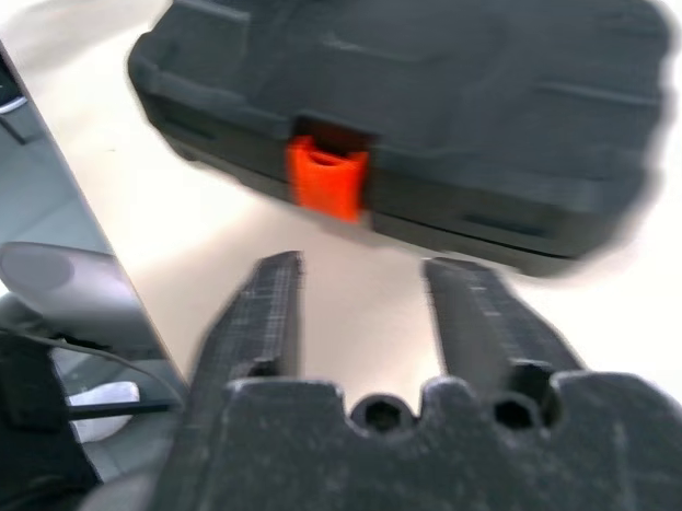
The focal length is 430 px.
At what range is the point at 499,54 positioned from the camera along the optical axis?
0.591 ft

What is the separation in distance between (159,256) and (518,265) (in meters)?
0.167

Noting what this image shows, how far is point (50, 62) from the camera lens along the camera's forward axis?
0.286 meters

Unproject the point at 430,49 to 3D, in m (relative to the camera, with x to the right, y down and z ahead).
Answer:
(0.038, -0.087, 0.183)

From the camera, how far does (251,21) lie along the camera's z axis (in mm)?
198

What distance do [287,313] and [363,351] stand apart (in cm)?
11.4

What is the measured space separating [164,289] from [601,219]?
0.608ft

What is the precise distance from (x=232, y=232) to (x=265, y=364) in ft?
0.525

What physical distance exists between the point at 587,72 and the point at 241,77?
0.140 m

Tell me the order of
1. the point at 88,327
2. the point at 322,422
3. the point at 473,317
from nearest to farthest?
the point at 322,422, the point at 473,317, the point at 88,327

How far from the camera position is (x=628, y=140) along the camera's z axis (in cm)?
15.7

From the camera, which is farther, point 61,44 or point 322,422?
point 61,44

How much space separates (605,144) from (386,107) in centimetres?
8.0

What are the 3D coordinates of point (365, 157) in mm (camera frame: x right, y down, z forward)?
(9, -37, 162)

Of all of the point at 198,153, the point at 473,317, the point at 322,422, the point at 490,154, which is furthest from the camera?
the point at 198,153

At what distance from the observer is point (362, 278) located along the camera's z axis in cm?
20.0

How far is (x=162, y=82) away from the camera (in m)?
0.186

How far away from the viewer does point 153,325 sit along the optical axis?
0.201 meters

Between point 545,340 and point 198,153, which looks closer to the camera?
point 545,340

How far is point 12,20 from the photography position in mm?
310

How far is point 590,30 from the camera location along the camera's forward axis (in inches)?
7.32

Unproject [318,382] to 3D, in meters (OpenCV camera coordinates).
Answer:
(-0.003, 0.017, 0.060)

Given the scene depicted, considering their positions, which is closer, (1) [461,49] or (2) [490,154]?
(2) [490,154]
